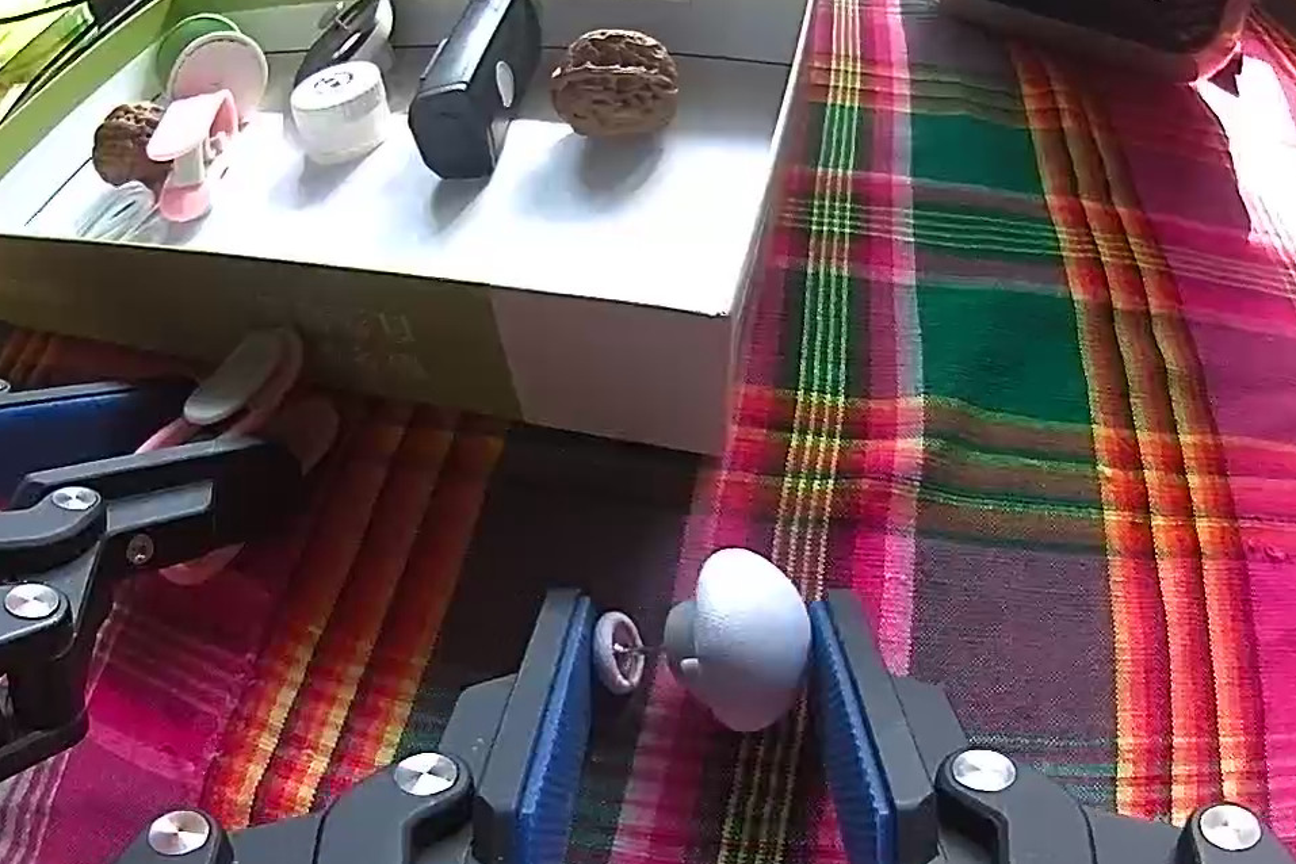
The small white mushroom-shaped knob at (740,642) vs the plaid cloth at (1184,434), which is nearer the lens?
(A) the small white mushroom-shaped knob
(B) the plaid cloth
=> A
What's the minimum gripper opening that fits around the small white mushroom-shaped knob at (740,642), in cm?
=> 2.0 cm.
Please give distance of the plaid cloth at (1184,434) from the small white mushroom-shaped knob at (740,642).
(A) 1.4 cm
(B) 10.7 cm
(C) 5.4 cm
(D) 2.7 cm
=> B
